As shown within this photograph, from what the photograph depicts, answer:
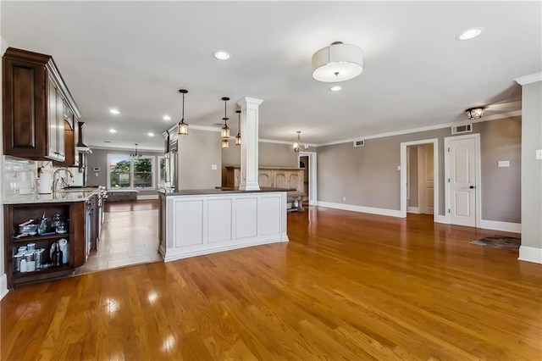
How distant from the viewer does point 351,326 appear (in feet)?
6.12

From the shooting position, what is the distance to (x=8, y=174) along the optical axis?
106 inches

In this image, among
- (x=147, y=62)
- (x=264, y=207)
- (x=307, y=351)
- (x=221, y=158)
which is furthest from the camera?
(x=221, y=158)

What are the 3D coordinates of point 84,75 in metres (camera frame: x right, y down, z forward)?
(-2.40, -1.34, 3.23)

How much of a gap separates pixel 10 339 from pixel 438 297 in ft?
11.0

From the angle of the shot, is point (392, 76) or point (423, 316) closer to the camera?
point (423, 316)

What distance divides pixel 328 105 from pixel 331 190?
4.93m

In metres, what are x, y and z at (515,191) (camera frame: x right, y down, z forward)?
(4.82, 0.21, 4.97)

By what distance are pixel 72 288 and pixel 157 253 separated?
1183mm

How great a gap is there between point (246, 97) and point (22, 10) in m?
2.60

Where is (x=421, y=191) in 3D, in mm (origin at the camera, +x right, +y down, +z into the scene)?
(4640, 353, 7773)

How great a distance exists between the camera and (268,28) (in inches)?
85.9

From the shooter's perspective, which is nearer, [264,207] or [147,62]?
[147,62]

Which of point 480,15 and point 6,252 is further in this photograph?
point 6,252

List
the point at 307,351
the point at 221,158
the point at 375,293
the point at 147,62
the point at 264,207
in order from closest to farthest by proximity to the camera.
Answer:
the point at 307,351, the point at 375,293, the point at 147,62, the point at 264,207, the point at 221,158

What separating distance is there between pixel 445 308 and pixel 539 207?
234 centimetres

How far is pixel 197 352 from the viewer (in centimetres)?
159

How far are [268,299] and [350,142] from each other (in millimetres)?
7078

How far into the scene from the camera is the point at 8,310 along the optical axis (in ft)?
6.84

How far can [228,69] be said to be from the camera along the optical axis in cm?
304

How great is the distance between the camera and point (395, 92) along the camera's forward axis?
386cm

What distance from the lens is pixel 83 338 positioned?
172 centimetres

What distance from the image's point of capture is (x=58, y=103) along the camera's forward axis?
10.6ft
